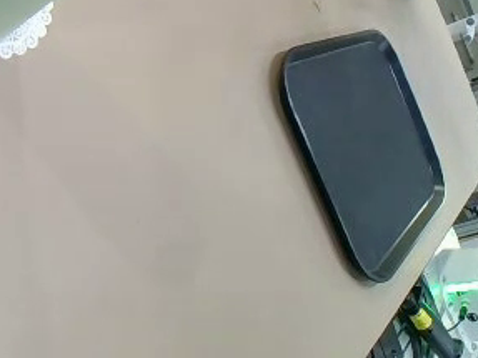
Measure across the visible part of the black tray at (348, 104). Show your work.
True size ≈ 26.1 cm
Opposite edges: (324, 43), (409, 249)
Apparent size = √((409 − 324)² + (249 − 43)²) = 223 px
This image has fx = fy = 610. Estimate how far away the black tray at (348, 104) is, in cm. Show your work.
Depth = focal length × true size ÷ apparent size = 610 × 26.1 ÷ 223 = 71.4 cm
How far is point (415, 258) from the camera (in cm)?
75.1
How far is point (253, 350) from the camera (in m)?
0.456
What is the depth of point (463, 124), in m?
1.090
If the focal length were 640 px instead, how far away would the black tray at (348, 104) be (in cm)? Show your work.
Depth = focal length × true size ÷ apparent size = 640 × 26.1 ÷ 223 = 74.9 cm
